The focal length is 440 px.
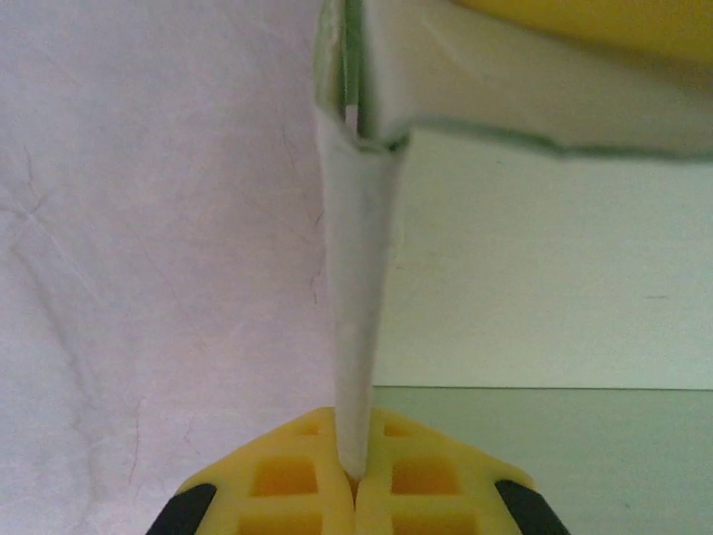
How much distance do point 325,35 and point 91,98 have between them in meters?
0.046

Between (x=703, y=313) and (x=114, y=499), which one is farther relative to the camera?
(x=114, y=499)

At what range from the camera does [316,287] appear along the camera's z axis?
108 mm

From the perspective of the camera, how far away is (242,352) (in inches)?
4.66

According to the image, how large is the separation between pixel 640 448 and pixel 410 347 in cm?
9.1

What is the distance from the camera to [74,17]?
0.250ft

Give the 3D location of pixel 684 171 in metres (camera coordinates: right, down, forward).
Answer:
(0.071, -0.021, 0.092)

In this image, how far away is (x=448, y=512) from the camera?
0.057m

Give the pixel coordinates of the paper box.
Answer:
(358, 311)

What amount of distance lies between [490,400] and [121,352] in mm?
105

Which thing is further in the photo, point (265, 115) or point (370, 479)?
point (265, 115)

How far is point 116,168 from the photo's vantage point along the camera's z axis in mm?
90

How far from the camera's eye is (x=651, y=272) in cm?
10.7

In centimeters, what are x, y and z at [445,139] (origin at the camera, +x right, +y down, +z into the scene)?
(1.9, -2.6, 8.8)

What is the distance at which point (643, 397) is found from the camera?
0.435 feet

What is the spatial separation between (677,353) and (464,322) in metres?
0.064

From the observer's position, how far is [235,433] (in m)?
0.135

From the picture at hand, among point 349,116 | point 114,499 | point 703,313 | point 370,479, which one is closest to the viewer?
point 370,479
